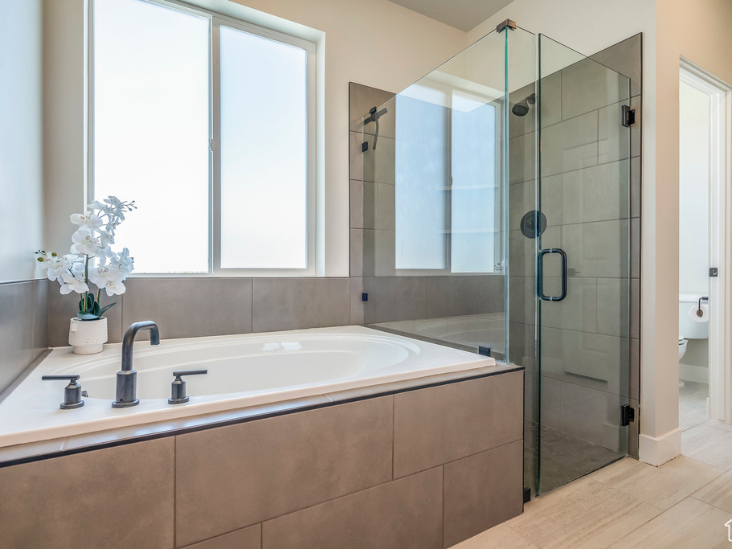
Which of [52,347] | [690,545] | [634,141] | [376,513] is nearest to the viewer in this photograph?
[376,513]

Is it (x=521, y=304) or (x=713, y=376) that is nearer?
(x=521, y=304)

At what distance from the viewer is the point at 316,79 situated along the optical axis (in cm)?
250

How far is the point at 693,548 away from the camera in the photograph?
142 cm

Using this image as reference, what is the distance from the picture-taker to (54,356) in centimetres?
156

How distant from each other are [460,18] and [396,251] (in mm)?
1817

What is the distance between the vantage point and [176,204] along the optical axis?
209cm

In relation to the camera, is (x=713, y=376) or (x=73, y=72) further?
(x=713, y=376)

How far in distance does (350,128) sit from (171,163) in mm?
1065

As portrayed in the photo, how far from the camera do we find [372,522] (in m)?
1.21

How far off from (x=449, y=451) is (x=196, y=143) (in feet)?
6.29

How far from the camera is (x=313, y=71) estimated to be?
2507 millimetres

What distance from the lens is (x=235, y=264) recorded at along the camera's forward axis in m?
2.25

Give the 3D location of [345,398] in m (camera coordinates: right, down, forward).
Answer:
(-0.06, 0.36, 1.19)

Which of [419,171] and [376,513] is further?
[419,171]

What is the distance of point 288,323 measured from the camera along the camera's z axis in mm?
2278

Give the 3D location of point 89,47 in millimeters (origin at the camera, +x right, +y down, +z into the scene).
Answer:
(-1315, -1076, 1876)

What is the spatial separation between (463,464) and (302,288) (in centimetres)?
128

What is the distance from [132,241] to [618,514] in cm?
243

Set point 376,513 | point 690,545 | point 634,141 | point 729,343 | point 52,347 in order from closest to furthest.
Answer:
point 376,513
point 690,545
point 52,347
point 634,141
point 729,343

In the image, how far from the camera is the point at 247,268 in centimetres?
229

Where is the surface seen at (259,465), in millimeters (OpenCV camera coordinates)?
(-272, 481, 1018)

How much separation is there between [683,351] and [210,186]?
3483 mm
